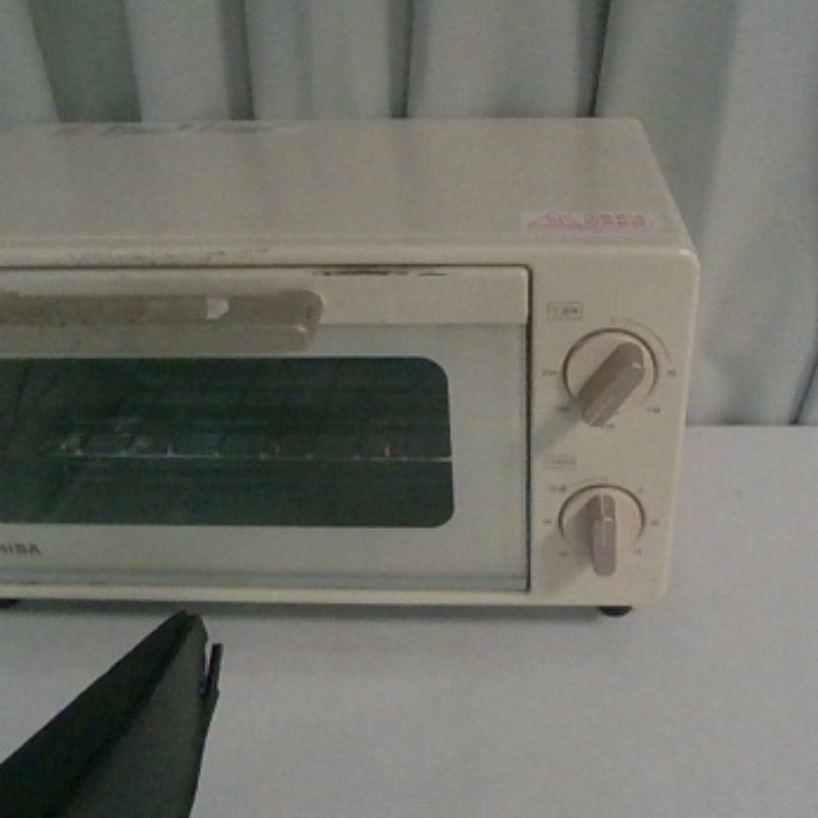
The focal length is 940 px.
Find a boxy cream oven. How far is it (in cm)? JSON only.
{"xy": [420, 399], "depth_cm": 39.2}
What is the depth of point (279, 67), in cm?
51.2
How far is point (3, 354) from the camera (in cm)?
35.6
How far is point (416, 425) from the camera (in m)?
0.40
